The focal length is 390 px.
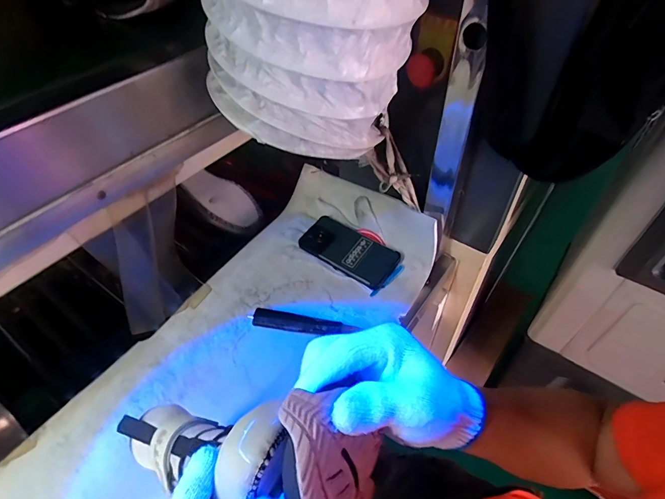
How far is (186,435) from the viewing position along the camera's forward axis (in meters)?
0.34

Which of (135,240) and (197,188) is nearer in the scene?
(135,240)

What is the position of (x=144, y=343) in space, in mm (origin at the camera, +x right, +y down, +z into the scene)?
(-267, 134, 569)

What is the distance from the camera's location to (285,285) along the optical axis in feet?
2.08

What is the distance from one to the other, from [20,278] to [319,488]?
372mm

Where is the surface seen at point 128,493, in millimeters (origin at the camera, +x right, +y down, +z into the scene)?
(-236, 283, 463)

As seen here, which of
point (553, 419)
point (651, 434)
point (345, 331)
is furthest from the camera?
point (345, 331)

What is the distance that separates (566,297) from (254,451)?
66.8cm

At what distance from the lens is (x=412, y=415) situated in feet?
0.85

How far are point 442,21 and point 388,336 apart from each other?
0.38 meters

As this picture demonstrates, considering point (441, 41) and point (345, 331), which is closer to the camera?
point (441, 41)

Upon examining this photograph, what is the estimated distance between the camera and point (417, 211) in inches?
23.60

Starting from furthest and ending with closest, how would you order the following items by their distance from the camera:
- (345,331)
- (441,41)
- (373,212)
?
(373,212)
(345,331)
(441,41)

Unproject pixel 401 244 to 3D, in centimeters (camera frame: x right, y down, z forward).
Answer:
(11.5, -0.8, 64.2)

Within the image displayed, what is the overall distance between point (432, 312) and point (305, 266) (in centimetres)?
33.3

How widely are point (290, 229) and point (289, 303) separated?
0.513 feet

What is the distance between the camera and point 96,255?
1.562 ft

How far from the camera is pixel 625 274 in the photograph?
23.05 inches

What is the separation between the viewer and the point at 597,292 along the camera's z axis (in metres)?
0.65

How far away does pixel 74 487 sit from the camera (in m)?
0.46

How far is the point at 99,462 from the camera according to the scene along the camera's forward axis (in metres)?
0.48

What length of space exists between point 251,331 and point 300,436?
1.201 ft

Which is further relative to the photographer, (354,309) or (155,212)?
(354,309)
